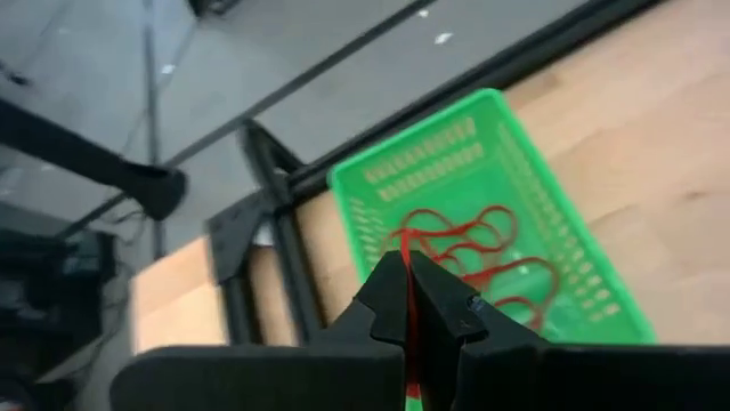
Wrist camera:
Between point 405,29 and point 618,146, the lens is nearest to point 618,146.
From the viewpoint of this photo, point 446,359 is 64 mm away.
Measured from the camera, point 293,282 sits behind point 565,277 by 57 mm.
Point 509,252 appears at a camera distance of 228 mm.
Along the camera's viewing axis, point 276,192 is 282 mm out.
